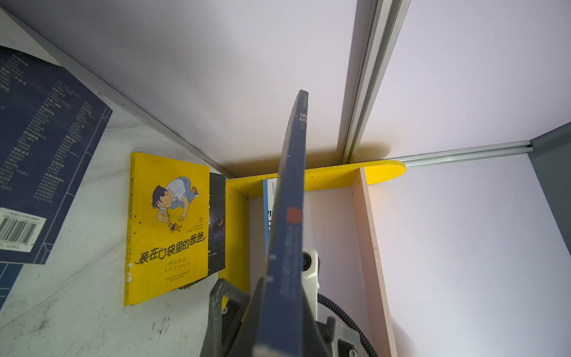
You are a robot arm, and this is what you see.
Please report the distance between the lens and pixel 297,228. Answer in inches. 2.8 in
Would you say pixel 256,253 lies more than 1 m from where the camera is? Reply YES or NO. NO
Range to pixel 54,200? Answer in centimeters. 20.5 cm
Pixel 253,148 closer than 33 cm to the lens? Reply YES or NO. NO
